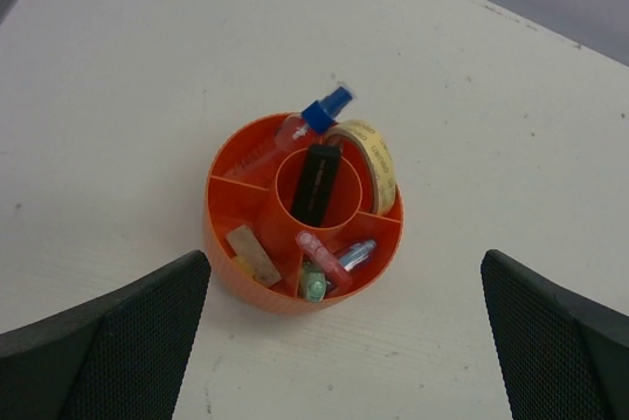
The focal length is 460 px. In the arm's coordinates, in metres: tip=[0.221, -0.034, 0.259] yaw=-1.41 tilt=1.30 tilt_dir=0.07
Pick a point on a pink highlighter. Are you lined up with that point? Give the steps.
Pink highlighter: pixel (312, 246)
Going straight down, the gripper lands at: (246, 363)
Offset right in the picture ≈ 0.020 m
Offset up in the picture ≈ 0.061 m
Picture right, in the arm's axes = (cos(yaw), sin(yaw)) = (cos(-1.41), sin(-1.41)) = (0.160, -0.987)
Picture up, in the arm's axes = (-sin(yaw), cos(yaw)) = (0.987, 0.160)
Move = offset right · picture right + offset up · picture up = 0.020 · (0.160, -0.987) + 0.061 · (0.987, 0.160) = (0.063, -0.010) m
Target = tip + move = (0.221, -0.034) + (0.063, -0.010) = (0.284, -0.044) m
Length of the move = √(0.063² + (-0.010)²) = 0.064 m
Lined up (within 0.02 m)? 0.064 ≥ 0.02, so no
